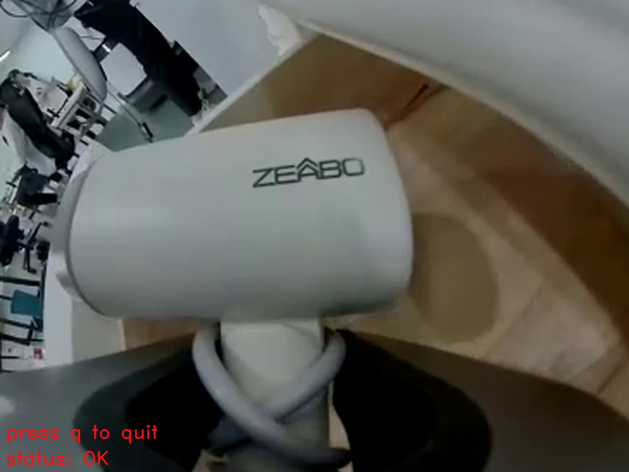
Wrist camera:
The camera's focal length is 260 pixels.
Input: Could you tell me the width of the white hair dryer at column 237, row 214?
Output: Something like 64 millimeters.
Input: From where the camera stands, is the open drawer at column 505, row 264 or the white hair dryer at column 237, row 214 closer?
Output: The nearer one is the white hair dryer.
